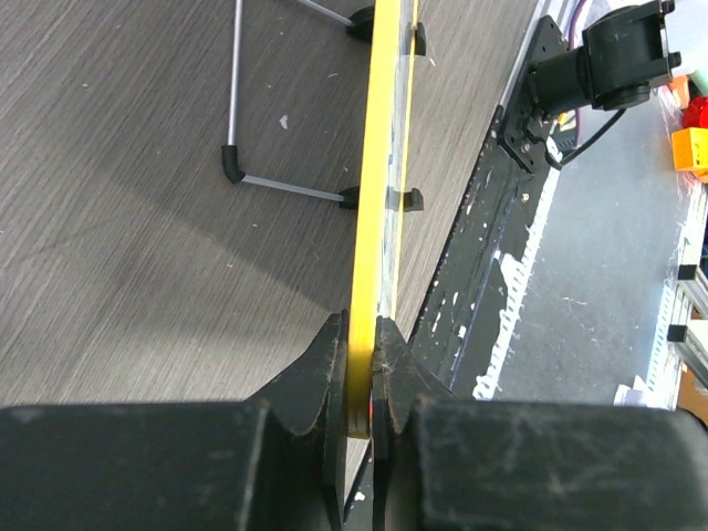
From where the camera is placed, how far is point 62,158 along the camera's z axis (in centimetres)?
27.3

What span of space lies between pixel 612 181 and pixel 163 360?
0.629 meters

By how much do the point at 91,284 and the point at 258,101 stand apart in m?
0.169

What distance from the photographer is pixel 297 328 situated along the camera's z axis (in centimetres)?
35.9

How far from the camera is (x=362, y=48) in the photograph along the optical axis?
0.408 meters

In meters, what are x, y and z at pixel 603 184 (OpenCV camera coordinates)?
(0.343, -0.112, 0.648)

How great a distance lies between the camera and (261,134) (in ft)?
1.141

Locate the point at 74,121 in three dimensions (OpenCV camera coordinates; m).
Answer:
(-0.161, -0.083, 0.278)

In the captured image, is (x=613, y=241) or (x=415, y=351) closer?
(x=415, y=351)

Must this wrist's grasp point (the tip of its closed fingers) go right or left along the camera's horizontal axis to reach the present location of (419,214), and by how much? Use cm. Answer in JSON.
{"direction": "right", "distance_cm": 6.0}

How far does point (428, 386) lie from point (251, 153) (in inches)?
11.40

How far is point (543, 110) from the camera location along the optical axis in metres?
0.540

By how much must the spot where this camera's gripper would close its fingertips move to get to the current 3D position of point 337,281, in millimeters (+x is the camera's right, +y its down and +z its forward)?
(-13, -6, 234)

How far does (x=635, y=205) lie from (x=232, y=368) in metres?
0.650

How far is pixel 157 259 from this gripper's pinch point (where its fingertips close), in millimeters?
198

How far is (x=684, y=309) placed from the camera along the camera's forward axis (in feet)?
2.626

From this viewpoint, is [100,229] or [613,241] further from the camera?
[613,241]

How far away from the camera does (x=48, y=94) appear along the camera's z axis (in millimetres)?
270

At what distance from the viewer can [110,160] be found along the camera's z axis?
288 mm

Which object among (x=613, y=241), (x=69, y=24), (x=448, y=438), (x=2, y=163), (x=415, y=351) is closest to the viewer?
(x=448, y=438)

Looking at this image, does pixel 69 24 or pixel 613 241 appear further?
pixel 613 241

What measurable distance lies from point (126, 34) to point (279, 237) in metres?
0.159

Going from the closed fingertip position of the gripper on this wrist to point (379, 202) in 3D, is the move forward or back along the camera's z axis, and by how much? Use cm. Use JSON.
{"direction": "back", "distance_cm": 3.4}

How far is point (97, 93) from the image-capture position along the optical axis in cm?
28.5

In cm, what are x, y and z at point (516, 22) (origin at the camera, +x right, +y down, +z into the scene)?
(18.7, -28.0, 54.5)

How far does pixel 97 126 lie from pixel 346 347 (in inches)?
9.79

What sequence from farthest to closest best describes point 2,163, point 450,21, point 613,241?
1. point 613,241
2. point 450,21
3. point 2,163
